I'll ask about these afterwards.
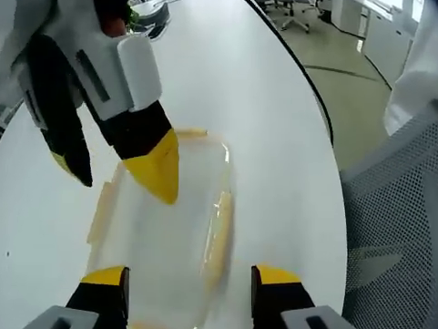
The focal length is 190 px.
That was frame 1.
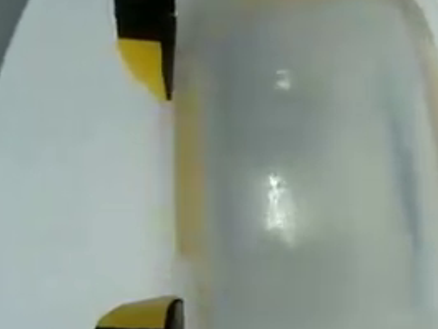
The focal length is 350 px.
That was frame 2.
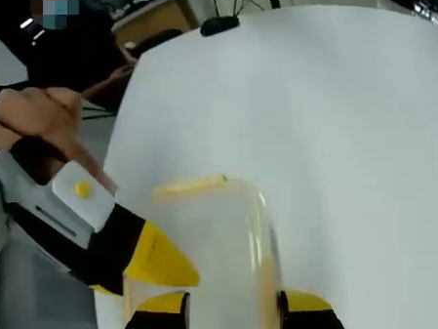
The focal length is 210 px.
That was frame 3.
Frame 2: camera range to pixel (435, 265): 15.9 centimetres
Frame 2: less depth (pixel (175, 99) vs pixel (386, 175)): Pixel (386, 175)
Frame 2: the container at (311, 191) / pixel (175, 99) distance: 9.9 centimetres
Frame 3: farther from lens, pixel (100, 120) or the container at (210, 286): Pixel (100, 120)
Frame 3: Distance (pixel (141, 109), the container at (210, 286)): 32.6 centimetres
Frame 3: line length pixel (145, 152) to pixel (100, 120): 17.5 centimetres
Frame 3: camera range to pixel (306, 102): 24.8 centimetres
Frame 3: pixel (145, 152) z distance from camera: 30.0 centimetres
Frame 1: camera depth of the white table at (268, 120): 26.7 centimetres
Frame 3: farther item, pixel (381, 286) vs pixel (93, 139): Pixel (93, 139)
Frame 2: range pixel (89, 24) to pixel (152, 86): 13.7 centimetres
